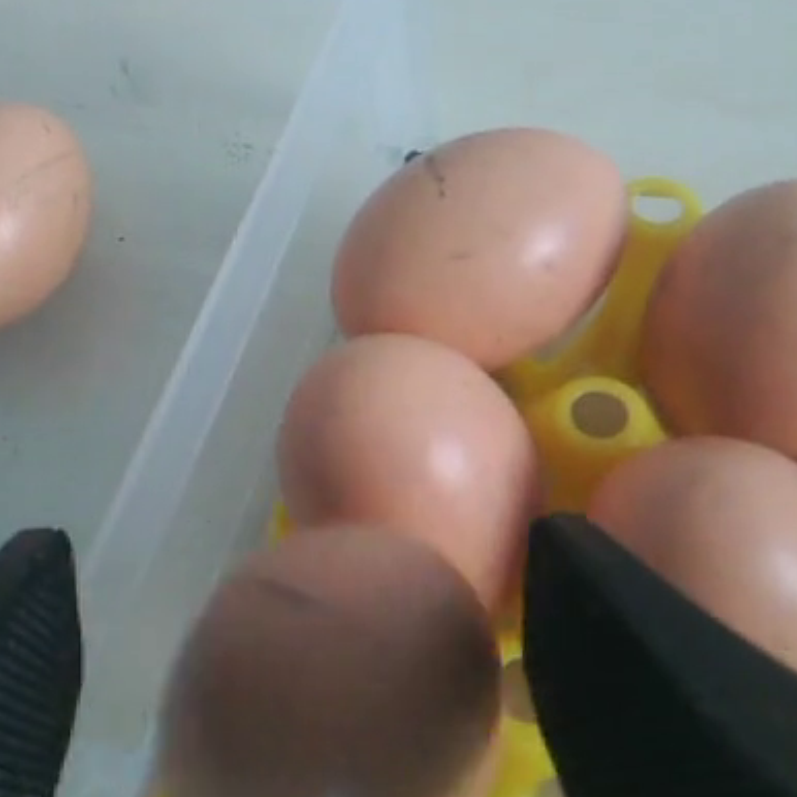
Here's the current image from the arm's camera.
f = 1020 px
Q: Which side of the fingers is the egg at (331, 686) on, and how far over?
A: right by 3 mm
